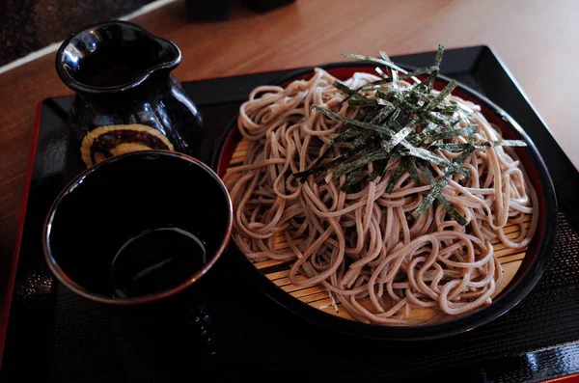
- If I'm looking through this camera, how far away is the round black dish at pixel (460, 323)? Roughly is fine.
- 37 cm
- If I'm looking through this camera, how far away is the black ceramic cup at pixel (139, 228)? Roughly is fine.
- 41 cm
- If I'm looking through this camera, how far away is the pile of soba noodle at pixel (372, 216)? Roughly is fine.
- 41 cm
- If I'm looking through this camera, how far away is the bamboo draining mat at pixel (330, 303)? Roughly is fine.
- 40 cm
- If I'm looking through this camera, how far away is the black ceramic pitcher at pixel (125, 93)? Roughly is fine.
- 39 cm
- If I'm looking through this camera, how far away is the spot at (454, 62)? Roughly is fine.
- 54 cm
